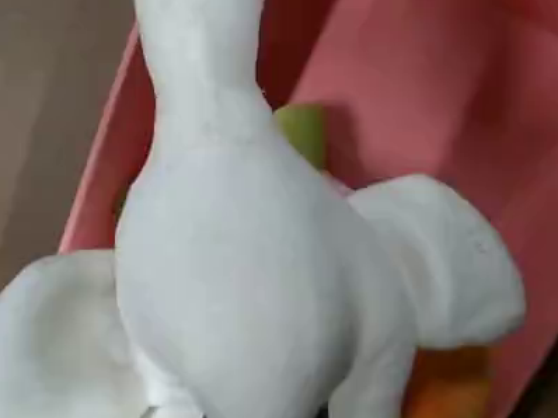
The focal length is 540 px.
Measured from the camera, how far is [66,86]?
1.162 ft

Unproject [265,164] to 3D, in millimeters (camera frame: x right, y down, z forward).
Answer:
(-3, -11, 140)

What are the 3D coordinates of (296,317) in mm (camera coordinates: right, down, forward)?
(4, 26, 128)

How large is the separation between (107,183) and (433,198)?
0.18 metres

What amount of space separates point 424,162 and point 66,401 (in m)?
0.26

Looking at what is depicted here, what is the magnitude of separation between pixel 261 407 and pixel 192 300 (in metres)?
0.03

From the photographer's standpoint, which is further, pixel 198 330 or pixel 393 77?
pixel 393 77

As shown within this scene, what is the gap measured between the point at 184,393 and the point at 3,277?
11.12 inches

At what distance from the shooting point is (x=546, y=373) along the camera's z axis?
1.247 feet

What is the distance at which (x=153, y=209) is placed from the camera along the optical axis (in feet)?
0.45

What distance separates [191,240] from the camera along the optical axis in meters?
0.13

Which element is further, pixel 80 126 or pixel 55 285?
pixel 80 126

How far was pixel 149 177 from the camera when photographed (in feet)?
0.47

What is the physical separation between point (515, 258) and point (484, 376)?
0.404 ft

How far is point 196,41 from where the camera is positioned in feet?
0.46

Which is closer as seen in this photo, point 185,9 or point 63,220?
point 185,9

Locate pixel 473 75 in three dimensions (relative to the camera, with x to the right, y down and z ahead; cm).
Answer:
(12.2, -8.4, 33.8)

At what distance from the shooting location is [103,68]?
0.35m

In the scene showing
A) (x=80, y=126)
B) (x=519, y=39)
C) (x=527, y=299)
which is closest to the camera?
(x=527, y=299)

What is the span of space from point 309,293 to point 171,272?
3.3 centimetres

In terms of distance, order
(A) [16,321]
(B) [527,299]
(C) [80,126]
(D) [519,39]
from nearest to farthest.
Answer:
(A) [16,321], (B) [527,299], (D) [519,39], (C) [80,126]

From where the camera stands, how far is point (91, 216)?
279 mm

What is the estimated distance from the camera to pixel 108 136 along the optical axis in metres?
0.26
